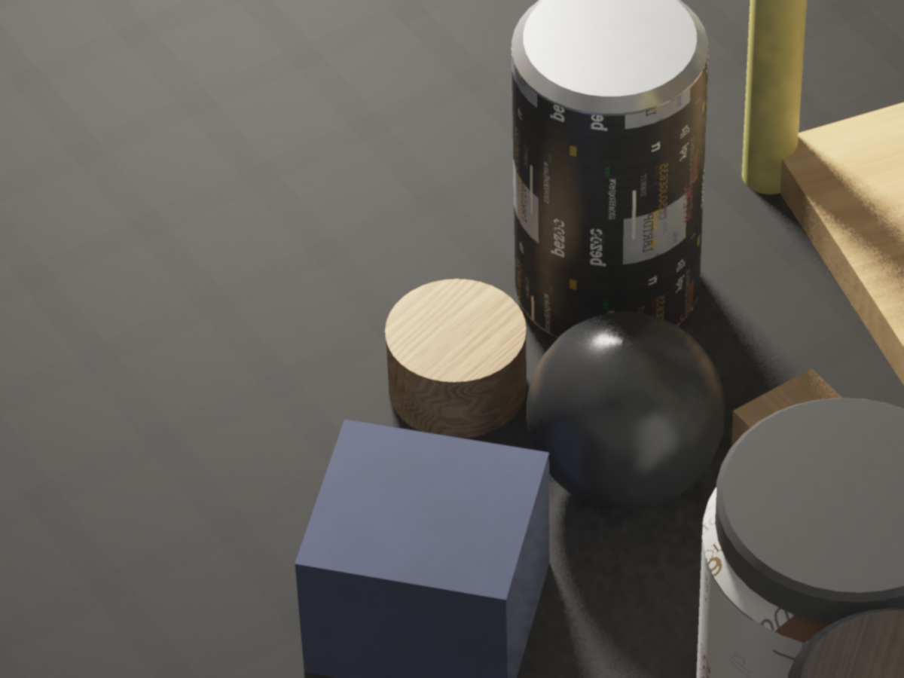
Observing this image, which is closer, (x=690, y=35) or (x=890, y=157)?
(x=690, y=35)

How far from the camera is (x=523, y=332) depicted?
126.6 centimetres

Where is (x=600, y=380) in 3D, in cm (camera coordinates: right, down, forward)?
(4.8, 1.4, 120.5)

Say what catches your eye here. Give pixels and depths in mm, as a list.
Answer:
- block (422, 557): 1165 mm
- cylinder (456, 358): 1259 mm

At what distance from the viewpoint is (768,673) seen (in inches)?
43.38

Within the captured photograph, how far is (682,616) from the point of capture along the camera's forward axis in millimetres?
1217

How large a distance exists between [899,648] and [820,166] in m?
0.32

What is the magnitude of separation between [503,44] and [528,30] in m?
0.18

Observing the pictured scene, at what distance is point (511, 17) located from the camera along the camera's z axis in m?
1.42

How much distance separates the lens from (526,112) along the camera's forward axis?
1.23 meters

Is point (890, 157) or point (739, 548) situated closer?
point (739, 548)

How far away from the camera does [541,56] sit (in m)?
1.23

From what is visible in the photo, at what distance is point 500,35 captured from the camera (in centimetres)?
141.3

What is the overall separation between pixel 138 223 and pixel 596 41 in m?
0.21

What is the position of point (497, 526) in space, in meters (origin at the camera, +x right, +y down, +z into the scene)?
(0.015, 0.060, 1.172)

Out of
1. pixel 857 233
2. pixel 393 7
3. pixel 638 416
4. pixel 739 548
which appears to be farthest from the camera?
pixel 393 7

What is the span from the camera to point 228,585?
1.23 metres

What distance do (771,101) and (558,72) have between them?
0.13m
